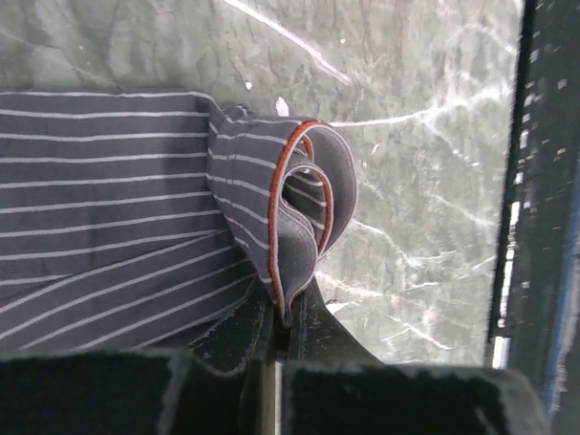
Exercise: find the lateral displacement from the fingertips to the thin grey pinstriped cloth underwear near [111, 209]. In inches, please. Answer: Left by 2 inches
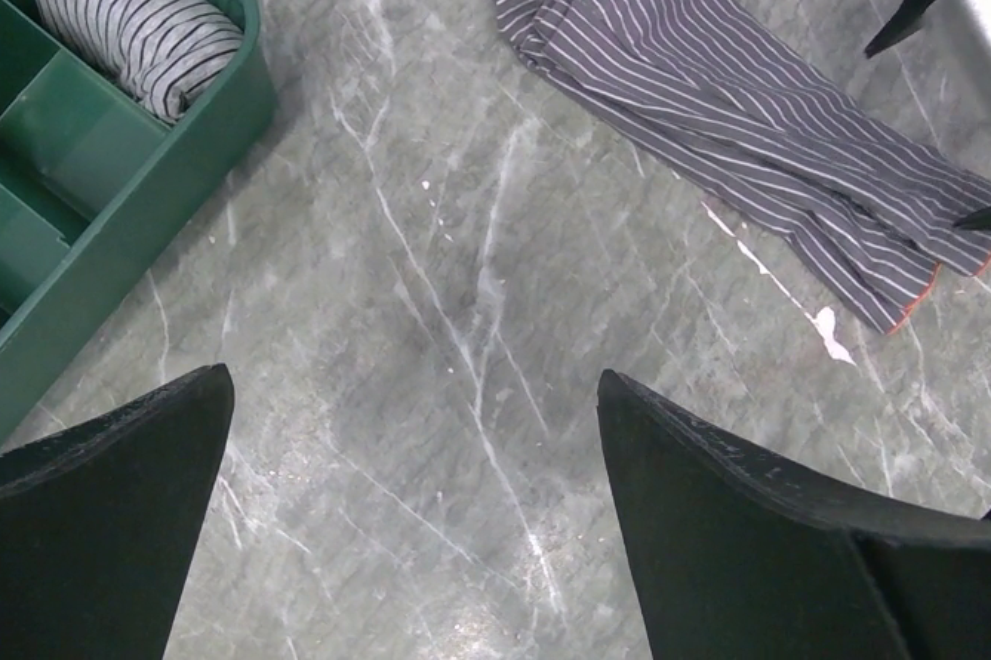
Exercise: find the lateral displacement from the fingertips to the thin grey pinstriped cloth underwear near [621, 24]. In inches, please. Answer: Right by 4 inches
